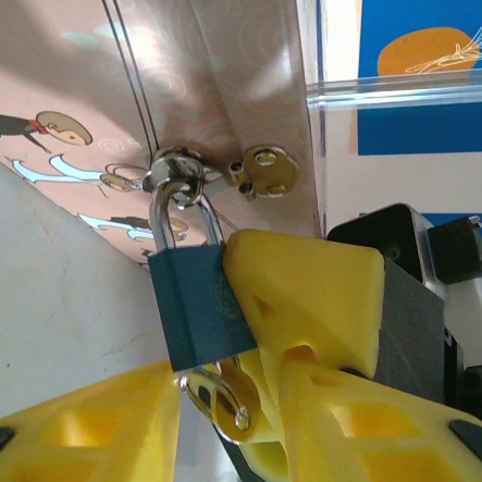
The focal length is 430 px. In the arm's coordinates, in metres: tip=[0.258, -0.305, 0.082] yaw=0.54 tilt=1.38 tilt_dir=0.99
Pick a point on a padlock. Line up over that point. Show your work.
Padlock: pixel (200, 310)
Where the gripper would land: (229, 379)
Gap right in the picture: about -0.009 m
Gap up in the picture: about 0.017 m
Picture right, in the arm's axes = (cos(yaw), sin(yaw)) = (cos(0.54), sin(0.54)) = (0.858, 0.514)
Picture up, in the arm's axes = (-sin(yaw), cos(yaw)) = (-0.514, 0.858)
Move = gap right * picture right + gap up * picture up = -0.009 * (0.858, 0.514) + 0.017 * (-0.514, 0.858) = (-0.016, 0.010) m
New position = tip + move = (0.258, -0.305) + (-0.016, 0.010) = (0.242, -0.295) m
Length of the move = sqrt((-0.016)^2 + 0.010^2) = 0.019 m
Lined up before moving (within 0.02 m)? 0.019 < 0.02, so yes
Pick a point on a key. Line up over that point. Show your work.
Key: pixel (214, 402)
Where the gripper would land: (229, 379)
Gap right in the picture: about 0.004 m
Gap up in the picture: about -0.007 m
Picture right, in the arm's axes = (cos(yaw), sin(yaw)) = (cos(0.54), sin(0.54)) = (0.858, 0.514)
Picture up, in the arm's axes = (-sin(yaw), cos(yaw)) = (-0.514, 0.858)
Move = gap right * picture right + gap up * picture up = 0.004 * (0.858, 0.514) + (-0.007) * (-0.514, 0.858) = (0.007, -0.004) m
New position = tip + move = (0.258, -0.305) + (0.007, -0.004) = (0.265, -0.309) m
Length of the move = sqrt(0.007^2 + (-0.004)^2) = 0.008 m
Lined up before moving (within 0.02 m)? 0.008 < 0.02, so yes
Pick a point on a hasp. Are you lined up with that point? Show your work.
Hasp: pixel (180, 170)
Where the gripper would land: (229, 379)
Gap right in the picture: about 0.003 m
Gap up in the picture: about 0.046 m
Picture right, in the arm's axes = (cos(yaw), sin(yaw)) = (cos(0.54), sin(0.54)) = (0.858, 0.514)
Picture up, in the arm's axes = (-sin(yaw), cos(yaw)) = (-0.514, 0.858)
Move = gap right * picture right + gap up * picture up = 0.003 * (0.858, 0.514) + 0.046 * (-0.514, 0.858) = (-0.021, 0.041) m
New position = tip + move = (0.258, -0.305) + (-0.021, 0.041) = (0.237, -0.264) m
Length of the move = sqrt((-0.021)^2 + 0.041^2) = 0.046 m
Lined up (within 0.02 m)? 0.046 >= 0.02, so no
